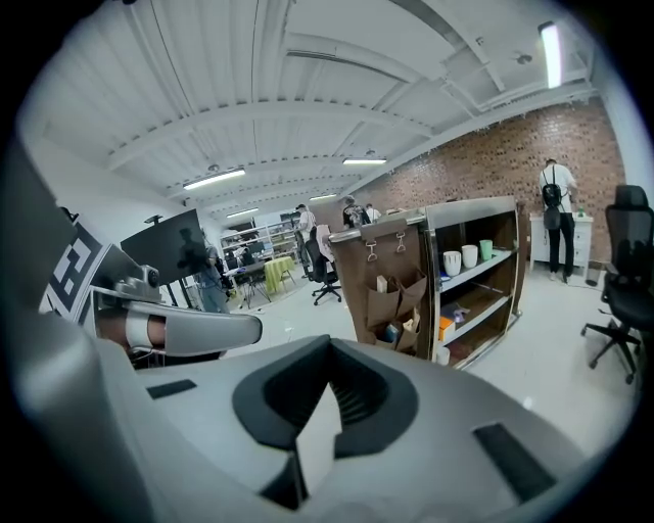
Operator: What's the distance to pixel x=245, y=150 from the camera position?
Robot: approx. 2.30 m
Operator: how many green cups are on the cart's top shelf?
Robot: Just one.
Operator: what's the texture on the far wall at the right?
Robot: It has a brown brick pattern.
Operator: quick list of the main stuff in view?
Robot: A shelved cart with cups on it, office chairs, a large dark screen, a table with a yellow-green cover, a white cabinet and several people.
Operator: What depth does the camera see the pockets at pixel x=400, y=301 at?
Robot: approx. 0.47 m
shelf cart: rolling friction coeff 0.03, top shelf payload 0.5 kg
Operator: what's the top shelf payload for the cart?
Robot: The cart's top shelf payload is 0.5 kg.
